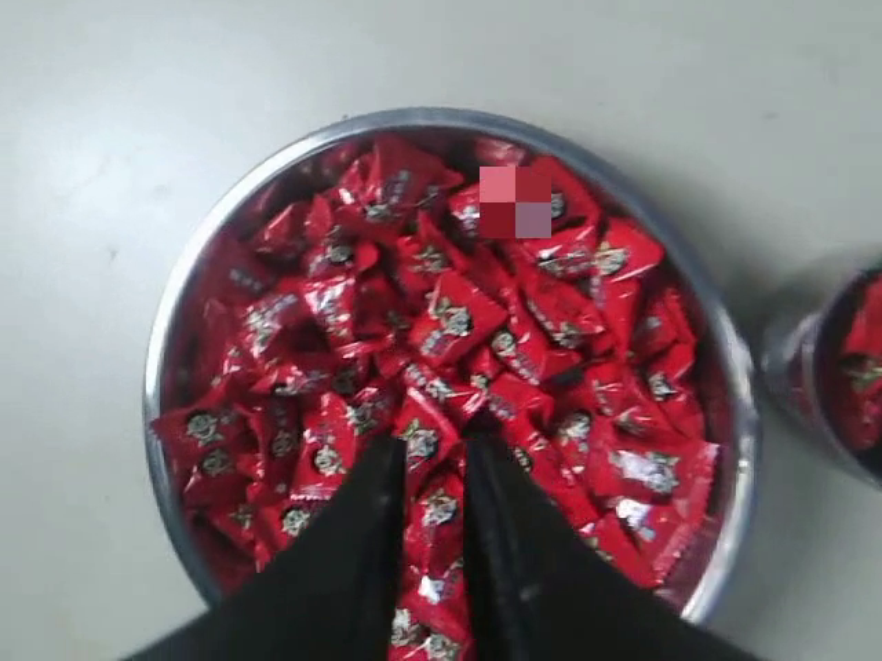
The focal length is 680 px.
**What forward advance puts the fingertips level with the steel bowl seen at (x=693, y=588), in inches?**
About 3.0 in.

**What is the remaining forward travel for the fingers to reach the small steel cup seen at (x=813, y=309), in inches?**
About 2.8 in.

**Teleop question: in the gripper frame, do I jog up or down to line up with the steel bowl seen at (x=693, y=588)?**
Down.

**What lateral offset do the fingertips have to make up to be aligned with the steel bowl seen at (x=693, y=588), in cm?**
8.6 cm right.

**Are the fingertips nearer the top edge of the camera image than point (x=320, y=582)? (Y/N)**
Y.

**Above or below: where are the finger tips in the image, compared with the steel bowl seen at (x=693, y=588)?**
Above.

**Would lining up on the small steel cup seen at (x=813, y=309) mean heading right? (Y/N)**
Y.

